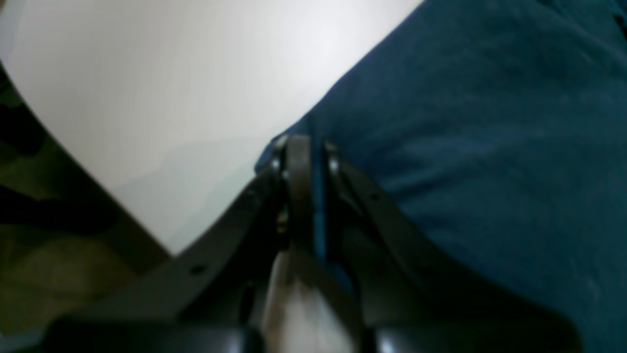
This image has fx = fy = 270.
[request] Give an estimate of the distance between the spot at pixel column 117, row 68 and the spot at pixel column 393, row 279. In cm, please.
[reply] 15.6 centimetres
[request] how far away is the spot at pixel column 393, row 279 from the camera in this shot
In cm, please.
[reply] 6.1 centimetres
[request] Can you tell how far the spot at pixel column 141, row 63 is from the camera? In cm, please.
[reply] 13.2 centimetres
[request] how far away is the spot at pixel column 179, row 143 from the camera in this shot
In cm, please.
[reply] 12.6 centimetres
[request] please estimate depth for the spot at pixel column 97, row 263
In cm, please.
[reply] 101.6 centimetres
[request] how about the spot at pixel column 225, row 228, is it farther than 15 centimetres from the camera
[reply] no
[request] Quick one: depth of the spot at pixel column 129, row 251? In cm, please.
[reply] 94.7 centimetres
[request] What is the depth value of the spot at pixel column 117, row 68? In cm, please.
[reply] 13.2 centimetres
